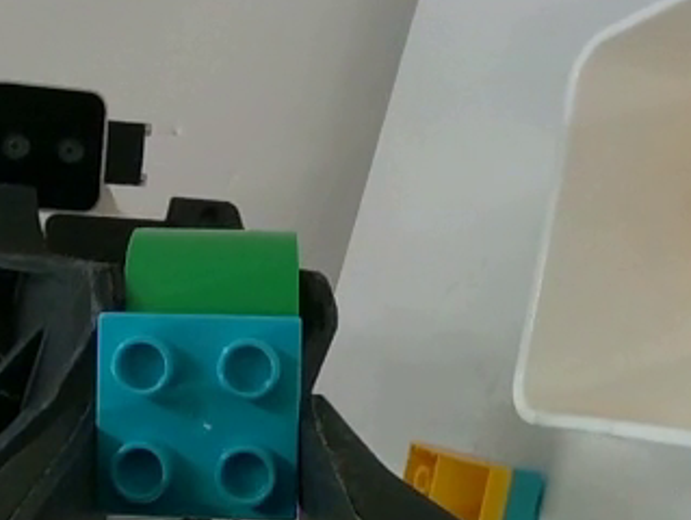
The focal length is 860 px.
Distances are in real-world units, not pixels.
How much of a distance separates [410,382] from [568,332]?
277 millimetres

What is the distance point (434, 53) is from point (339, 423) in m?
0.607

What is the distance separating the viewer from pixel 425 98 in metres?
0.691

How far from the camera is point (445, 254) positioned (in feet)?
1.944

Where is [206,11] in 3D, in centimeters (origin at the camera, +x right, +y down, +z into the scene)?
(-12.6, -22.2, 77.0)

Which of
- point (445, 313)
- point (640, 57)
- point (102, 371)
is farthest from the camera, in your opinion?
point (445, 313)

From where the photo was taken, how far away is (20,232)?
0.230 metres

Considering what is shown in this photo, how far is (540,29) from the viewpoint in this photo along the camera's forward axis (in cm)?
55.5

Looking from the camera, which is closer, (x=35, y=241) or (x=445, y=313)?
(x=35, y=241)

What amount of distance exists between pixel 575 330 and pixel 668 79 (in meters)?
0.098

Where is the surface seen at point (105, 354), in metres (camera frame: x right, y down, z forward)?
(-0.036, 0.014, 0.126)

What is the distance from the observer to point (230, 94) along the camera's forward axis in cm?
78.5

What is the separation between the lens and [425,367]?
22.51 inches

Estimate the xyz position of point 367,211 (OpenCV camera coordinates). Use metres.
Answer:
(0.016, -0.041, 0.745)

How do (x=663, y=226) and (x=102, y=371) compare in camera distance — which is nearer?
(x=102, y=371)

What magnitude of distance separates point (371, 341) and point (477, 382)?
16.3 cm

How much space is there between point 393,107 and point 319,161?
0.103m

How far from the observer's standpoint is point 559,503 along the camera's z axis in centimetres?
41.4

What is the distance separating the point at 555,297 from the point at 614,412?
0.150ft

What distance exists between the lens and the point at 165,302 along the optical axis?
0.452 ft

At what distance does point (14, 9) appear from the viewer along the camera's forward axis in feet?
2.343

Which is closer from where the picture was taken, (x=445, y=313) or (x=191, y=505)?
(x=191, y=505)

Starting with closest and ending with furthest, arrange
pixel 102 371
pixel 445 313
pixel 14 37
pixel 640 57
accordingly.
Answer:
pixel 102 371
pixel 640 57
pixel 445 313
pixel 14 37
